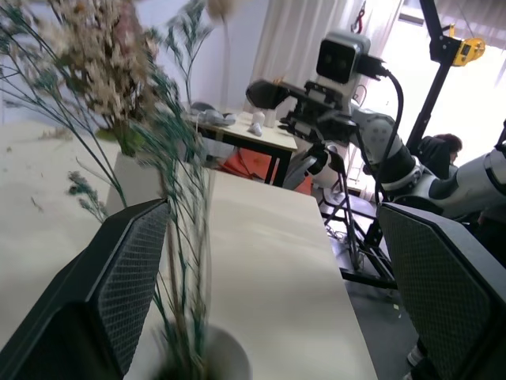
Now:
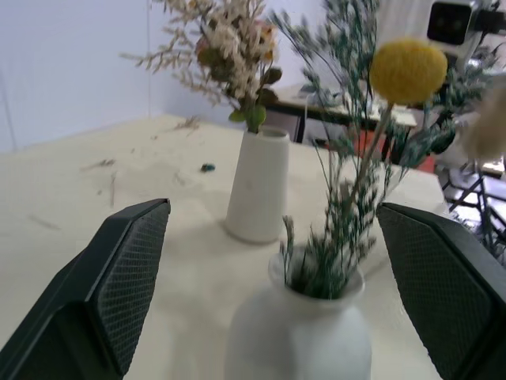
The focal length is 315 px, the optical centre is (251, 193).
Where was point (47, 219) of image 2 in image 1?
out of view
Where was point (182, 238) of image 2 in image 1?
[34, 285]
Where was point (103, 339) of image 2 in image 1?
on the gripper
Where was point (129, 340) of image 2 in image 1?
on the gripper
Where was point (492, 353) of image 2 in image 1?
on the gripper
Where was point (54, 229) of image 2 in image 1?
out of view
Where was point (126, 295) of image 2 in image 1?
on the gripper
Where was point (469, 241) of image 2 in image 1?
on the gripper
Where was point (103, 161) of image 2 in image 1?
out of view
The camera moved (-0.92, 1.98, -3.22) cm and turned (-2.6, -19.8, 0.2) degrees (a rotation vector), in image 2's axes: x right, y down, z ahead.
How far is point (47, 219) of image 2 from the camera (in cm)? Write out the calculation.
In image 1: out of view, so can't triangulate
Estimated depth ≈ 42.4 cm
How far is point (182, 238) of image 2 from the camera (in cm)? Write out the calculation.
In image 1: (34, 285)
Lens distortion: small
With the camera's turn undone = (34, 285) rotated by (2.6, 19.8, -0.2) degrees = (170, 258)
Disparity in y = 258 - 238 = 20 px
Pixels from centre = 258 - 193 = 65 px
Depth = (focal length × move down - pixels from centre × move ahead) / disparity = (315 × 1.98 - 65 × (-3.22)) / 20 = (623.7 - (-209.3)) / 20 = 833 / 20 = 41.6 cm
